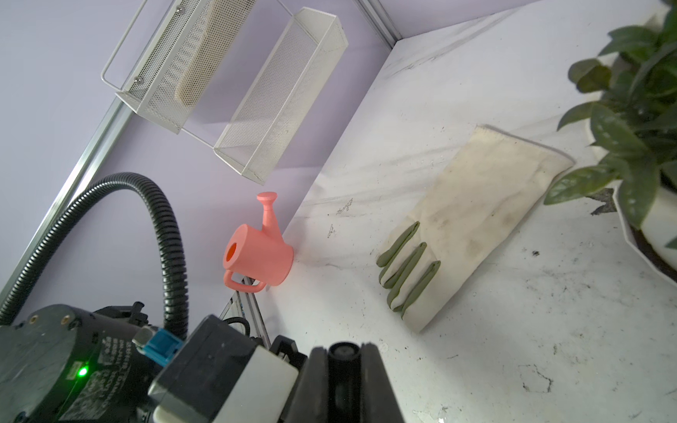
Guess how far the black cap at (343, 353) is from the lens. (Unit: inches) Answer in JSON. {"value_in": 3.2}
Determine whether the spot at (418, 94) is positioned at a distance of less than 9 in from the camera. Answer in JSON. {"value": false}
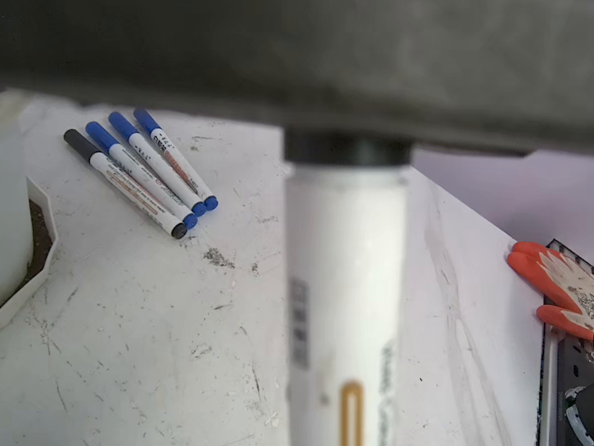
Guess how far the spot at (264, 388) is from the lens. (Unit: inches) Answer in JSON. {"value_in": 10.7}
Determine whether the spot at (544, 393) is positioned at a distance of less than 20 in from the camera. Answer in JSON. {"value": true}
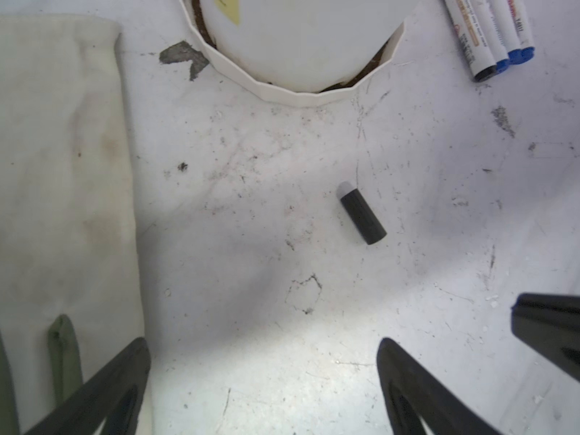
Guess how far the table at (263, 263) is from the lens. (Unit: inches) Answer in JSON. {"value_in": 6.1}
Determine whether the spot at (62, 293) is positioned at a distance of less than 2.8 in from the camera. Answer in JSON. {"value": false}
